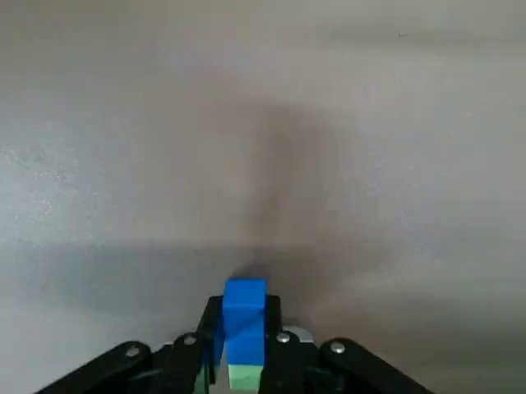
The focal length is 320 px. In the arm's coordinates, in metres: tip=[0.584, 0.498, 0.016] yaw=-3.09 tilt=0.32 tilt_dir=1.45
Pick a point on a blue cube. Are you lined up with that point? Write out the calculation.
Blue cube: at (244, 306)
Spot straight below the gripper: (246, 309)
Error right in the picture ~ 0.002 m
Error up in the picture ~ 0.015 m
Picture right, in the arm's axes = (cos(yaw), sin(yaw)) = (cos(-3.09), sin(-3.09)) = (-0.999, -0.052)
Picture up, in the arm's axes = (-sin(yaw), cos(yaw)) = (0.052, -0.999)
Move = error right * picture right + error up * picture up = 0.002 * (-0.999, -0.052) + 0.015 * (0.052, -0.999) = (-0.001, -0.015) m
Target = tip + move = (0.584, 0.498) + (-0.001, -0.015) = (0.583, 0.483) m
Length of the move = sqrt((-0.001)**2 + (-0.015)**2) = 0.015 m
Lined up (within 0.02 m)? 0.015 < 0.02, so yes
